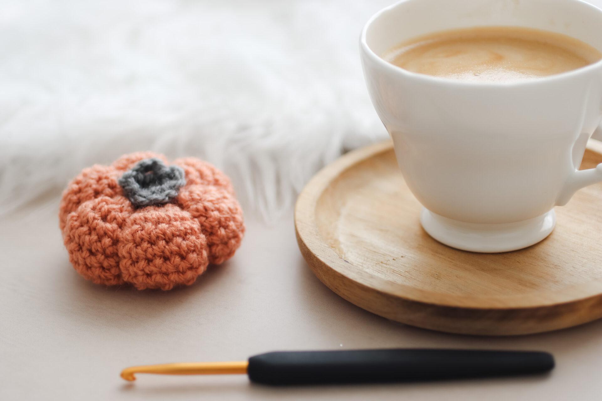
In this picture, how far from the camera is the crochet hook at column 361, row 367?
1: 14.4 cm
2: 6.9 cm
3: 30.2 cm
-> 3
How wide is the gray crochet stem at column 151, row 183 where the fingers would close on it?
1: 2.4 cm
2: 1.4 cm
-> 1
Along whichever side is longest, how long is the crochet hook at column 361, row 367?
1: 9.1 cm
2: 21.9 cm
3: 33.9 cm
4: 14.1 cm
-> 4
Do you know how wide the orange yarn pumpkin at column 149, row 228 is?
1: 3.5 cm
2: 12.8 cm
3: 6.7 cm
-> 3
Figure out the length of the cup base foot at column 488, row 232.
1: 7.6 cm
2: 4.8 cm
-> 2
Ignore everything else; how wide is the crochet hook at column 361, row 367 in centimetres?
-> 1.0 cm.
